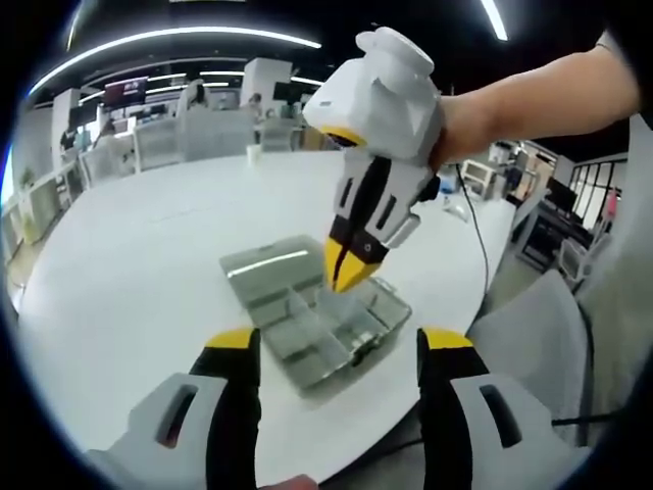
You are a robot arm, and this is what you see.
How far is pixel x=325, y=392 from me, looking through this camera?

18.8 centimeters

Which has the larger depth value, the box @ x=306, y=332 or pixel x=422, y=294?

Pixel x=422, y=294

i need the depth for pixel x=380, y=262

17.3 centimeters

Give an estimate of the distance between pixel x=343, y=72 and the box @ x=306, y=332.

26.0 centimeters

